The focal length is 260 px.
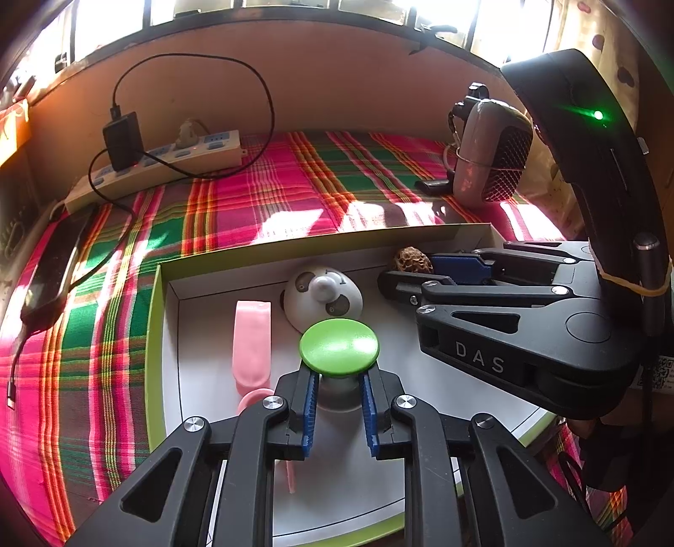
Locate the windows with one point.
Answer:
(236, 8)

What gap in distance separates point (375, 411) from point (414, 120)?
500mm

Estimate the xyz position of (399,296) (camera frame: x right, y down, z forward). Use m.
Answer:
(0.036, 0.006, 0.145)

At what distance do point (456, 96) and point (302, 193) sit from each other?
1.361 feet

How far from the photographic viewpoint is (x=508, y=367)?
60 millimetres

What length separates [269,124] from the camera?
13.32 inches

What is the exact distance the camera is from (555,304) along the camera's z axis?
0.065 metres

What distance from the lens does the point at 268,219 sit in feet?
0.659

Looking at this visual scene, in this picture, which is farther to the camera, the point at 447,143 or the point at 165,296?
the point at 447,143

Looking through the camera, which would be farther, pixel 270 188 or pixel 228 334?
pixel 270 188

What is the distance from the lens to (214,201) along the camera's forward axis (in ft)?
0.705

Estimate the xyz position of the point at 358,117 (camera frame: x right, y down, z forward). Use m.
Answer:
(0.037, -0.288, 0.375)

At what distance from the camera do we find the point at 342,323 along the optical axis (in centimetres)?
11.5

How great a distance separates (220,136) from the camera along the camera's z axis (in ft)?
0.882

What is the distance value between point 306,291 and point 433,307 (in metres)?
0.068

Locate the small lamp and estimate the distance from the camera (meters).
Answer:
(339, 347), 0.104 meters

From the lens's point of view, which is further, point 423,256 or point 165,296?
point 423,256

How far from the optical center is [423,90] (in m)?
0.352

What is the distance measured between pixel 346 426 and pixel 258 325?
65 millimetres
